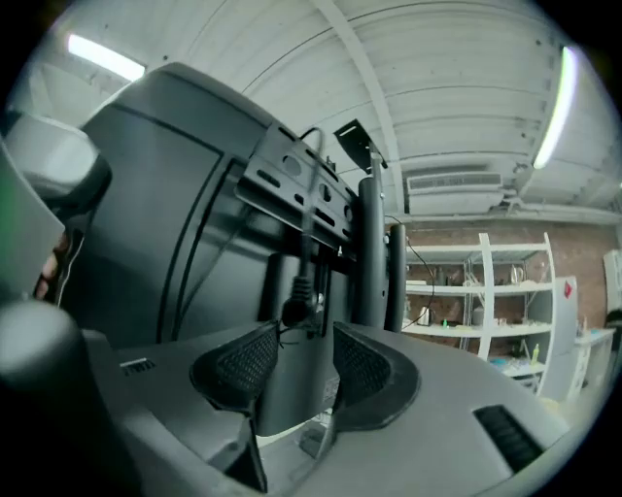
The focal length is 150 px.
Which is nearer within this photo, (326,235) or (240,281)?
(240,281)

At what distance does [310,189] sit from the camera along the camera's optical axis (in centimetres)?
19.3

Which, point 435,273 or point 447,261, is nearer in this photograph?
point 435,273

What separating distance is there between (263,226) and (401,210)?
8.111 ft

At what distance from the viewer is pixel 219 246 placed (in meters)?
0.179

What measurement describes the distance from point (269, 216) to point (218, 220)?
0.279ft

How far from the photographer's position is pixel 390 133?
1.072 m

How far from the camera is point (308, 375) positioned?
20.5 centimetres

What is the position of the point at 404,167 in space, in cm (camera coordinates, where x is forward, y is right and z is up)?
(153.4, 119.6, 103.5)

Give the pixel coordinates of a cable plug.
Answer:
(294, 312)

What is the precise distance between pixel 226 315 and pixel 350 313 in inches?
9.94

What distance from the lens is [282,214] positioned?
0.172 m

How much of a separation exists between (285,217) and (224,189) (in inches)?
4.32

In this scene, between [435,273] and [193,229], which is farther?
[435,273]

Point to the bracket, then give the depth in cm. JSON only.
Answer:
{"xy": [300, 194], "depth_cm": 17.8}

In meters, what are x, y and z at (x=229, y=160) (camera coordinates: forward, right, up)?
(0.198, -0.128, 0.142)

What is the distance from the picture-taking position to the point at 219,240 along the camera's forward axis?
180mm

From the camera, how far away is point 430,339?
1.440 meters

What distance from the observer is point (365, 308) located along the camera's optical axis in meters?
0.208
